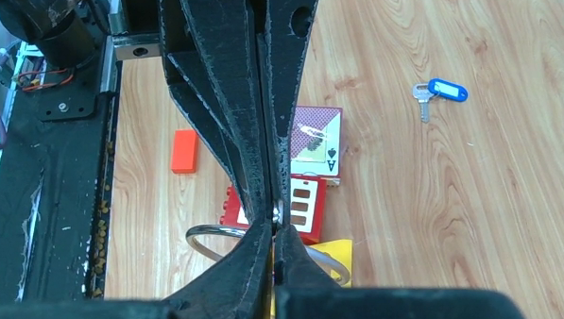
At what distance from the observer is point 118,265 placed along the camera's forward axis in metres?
0.42

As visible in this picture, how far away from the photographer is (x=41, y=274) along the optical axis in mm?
418

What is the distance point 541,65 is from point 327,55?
267 mm

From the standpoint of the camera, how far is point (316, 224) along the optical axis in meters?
0.39

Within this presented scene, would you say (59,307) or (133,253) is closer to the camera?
(59,307)

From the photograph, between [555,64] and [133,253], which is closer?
[133,253]

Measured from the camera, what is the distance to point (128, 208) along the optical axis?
0.45m

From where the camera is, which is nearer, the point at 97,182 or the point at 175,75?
the point at 175,75

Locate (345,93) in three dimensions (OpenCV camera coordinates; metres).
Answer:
(0.078, -0.080, 0.499)

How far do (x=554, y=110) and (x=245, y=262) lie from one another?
502mm

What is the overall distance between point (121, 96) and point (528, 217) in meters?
0.49

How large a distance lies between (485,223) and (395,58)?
0.23 meters

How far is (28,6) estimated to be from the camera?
0.42m

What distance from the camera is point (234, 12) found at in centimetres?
11.8

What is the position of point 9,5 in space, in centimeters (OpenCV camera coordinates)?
(-27.3, -15.5, 41.9)

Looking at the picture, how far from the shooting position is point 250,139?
13.6 centimetres

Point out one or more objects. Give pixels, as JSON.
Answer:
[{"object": "thin silver keyring", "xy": [204, 229]}]

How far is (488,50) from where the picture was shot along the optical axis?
0.52 m
